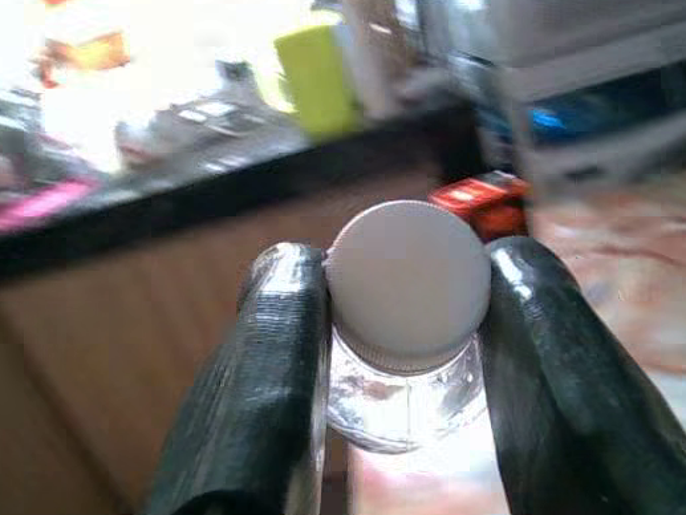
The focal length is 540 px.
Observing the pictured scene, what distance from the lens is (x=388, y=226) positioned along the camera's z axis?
0.094 meters

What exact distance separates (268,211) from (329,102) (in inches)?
9.15

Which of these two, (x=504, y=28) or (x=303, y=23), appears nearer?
(x=504, y=28)

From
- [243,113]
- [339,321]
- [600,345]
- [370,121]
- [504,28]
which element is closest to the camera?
[600,345]

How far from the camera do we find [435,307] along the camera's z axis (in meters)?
0.087

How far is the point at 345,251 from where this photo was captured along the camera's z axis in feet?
0.305

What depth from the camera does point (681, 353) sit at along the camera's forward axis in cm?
36.4

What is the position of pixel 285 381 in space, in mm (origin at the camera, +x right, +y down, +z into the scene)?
(-6, 14, 61)

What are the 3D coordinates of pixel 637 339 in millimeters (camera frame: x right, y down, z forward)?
(219, 61, 392)

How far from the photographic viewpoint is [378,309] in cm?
8.8

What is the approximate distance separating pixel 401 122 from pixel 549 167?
0.257 metres

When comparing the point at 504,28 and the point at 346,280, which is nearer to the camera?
the point at 346,280

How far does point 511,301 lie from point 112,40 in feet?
5.144

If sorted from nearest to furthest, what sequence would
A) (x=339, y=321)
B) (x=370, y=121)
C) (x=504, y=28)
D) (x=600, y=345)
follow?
(x=600, y=345) < (x=339, y=321) < (x=504, y=28) < (x=370, y=121)

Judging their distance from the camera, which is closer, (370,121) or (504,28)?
(504,28)

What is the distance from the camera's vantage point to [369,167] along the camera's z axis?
0.943 m

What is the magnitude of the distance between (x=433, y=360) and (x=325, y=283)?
21mm

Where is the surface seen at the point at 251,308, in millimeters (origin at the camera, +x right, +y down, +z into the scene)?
(-13, 7, 75)

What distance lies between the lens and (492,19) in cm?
81.1

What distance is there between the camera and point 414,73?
955 millimetres

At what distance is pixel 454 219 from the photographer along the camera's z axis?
0.092 meters

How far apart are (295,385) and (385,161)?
89.8 centimetres
